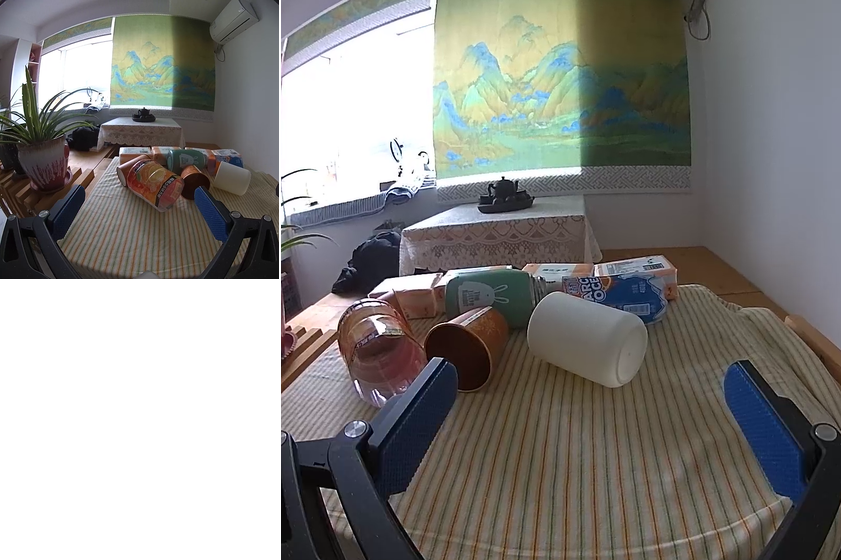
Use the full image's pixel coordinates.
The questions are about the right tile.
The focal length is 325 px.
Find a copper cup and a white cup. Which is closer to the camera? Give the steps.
Copper cup: pixel (468, 346), depth ~ 29.6 cm
White cup: pixel (588, 346), depth ~ 26.5 cm
Comparison: 26.5 < 29.6
Closer to the camera: white cup
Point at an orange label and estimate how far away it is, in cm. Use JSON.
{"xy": [381, 358], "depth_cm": 23.3}
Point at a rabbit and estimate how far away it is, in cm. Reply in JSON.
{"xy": [488, 298], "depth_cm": 36.6}
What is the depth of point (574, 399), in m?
0.278
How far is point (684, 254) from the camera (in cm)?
174.8
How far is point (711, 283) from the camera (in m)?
1.356
